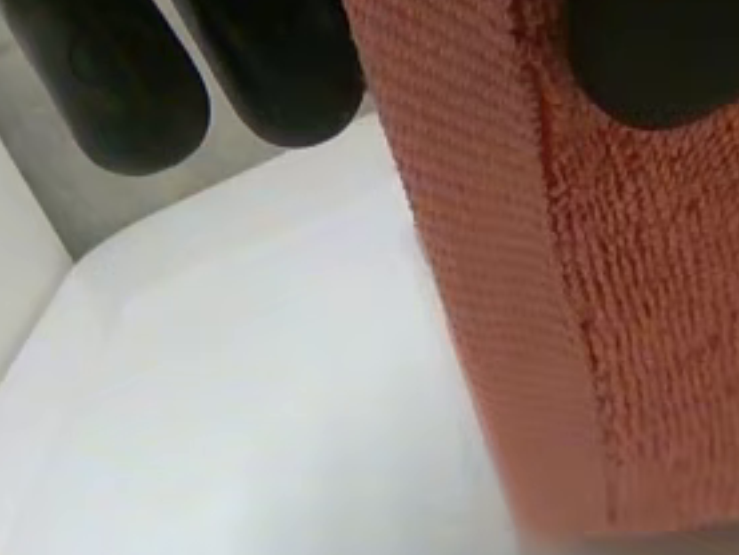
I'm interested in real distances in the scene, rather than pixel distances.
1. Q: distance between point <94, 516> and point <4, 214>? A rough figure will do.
A string stretched from point <94, 516> to point <4, 214> would measure 309 millimeters.
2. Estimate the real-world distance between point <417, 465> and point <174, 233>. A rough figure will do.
Measured in 3D, the distance from point <417, 465> to point <174, 233> is 359 millimeters.
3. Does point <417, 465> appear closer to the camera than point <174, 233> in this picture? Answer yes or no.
Yes.
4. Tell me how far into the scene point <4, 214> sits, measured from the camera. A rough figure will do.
From where the picture was taken, point <4, 214> is about 622 millimeters away.
